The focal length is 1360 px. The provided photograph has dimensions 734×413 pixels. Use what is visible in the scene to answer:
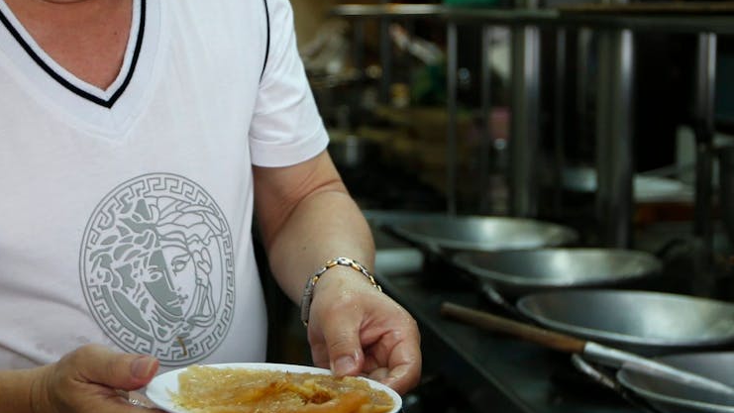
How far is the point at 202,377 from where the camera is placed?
4.30 ft

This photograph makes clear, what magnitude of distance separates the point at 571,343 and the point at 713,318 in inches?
13.4

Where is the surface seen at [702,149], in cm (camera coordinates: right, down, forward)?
(73, -12, 300)

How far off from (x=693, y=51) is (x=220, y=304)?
13.2 feet

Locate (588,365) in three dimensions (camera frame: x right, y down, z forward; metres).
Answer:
(0.31, 0.22, 1.91)

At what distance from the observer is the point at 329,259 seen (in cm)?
161

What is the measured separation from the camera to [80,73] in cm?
146

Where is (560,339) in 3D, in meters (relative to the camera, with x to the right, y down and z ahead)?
(0.28, 0.19, 1.97)

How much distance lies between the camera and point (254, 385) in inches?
51.2

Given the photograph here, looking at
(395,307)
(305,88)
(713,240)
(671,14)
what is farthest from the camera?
(713,240)

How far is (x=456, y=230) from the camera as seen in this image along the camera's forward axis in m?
3.03

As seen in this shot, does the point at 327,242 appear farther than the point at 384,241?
No

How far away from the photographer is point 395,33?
6.44 m

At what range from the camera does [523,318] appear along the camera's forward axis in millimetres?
2285

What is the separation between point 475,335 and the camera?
2269 mm

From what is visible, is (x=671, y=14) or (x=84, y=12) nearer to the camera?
(x=84, y=12)

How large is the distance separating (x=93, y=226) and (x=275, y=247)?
366mm

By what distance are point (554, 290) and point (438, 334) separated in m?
0.22

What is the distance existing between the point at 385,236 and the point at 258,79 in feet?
5.22

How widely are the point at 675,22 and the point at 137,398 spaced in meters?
1.37

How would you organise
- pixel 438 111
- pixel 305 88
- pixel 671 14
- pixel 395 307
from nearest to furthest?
pixel 395 307 < pixel 305 88 < pixel 671 14 < pixel 438 111

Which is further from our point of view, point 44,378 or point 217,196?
point 217,196

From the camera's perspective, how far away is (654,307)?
225cm
